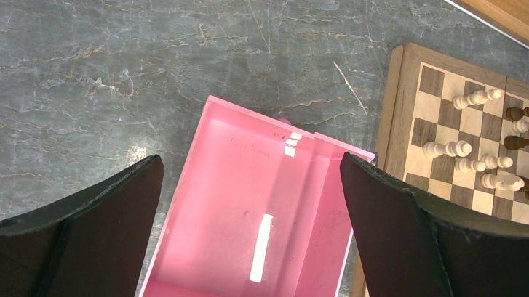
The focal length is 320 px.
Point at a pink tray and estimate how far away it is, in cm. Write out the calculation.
Pixel: (255, 238)
Endpoints: (174, 195), (346, 252)
Apparent span = √((346 - 174)² + (252 - 195)²) = 181 px
True span ≈ 16.0 cm
Depth = focal length · true span / apparent span = 320 · 16.0 / 181 = 28.3 cm
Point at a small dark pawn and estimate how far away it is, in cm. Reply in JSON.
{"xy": [514, 113], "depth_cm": 37.0}
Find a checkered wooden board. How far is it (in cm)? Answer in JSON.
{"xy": [476, 124], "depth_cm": 35.9}
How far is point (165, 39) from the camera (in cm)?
31.0
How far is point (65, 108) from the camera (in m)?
0.282
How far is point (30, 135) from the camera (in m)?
0.273
